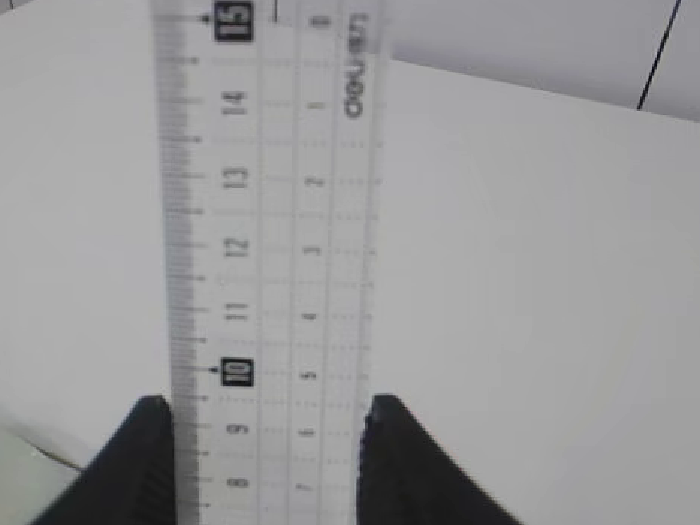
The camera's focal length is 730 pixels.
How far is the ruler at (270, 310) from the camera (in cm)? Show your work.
Actual span ≈ 3.0 cm
Opposite edges: (168, 313), (370, 308)
Apparent span = √((370 - 168)² + (313 - 308)²) = 202 px
Distance = focal length × actual span / apparent span = 730 × 3.0 / 202 = 10.8 cm
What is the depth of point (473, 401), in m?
0.42
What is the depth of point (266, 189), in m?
0.10
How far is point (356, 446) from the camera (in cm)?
11.7
